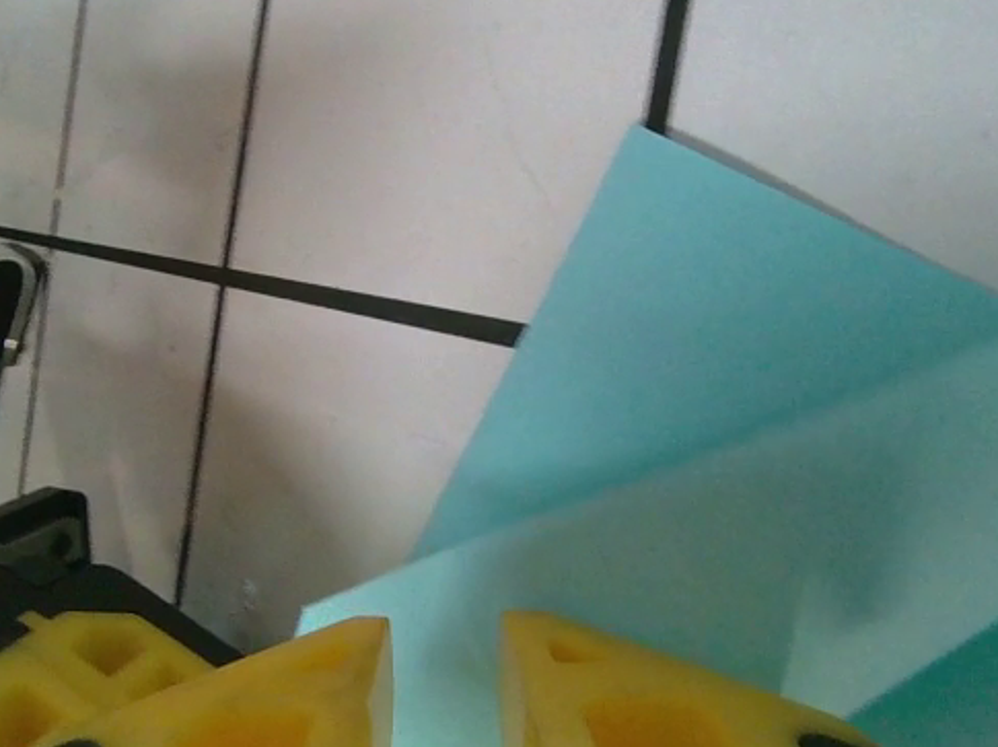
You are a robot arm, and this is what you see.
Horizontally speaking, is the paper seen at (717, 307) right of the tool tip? Yes
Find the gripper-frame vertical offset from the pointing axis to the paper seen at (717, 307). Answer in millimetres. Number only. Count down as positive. -33
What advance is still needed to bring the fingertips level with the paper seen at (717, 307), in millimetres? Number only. 23
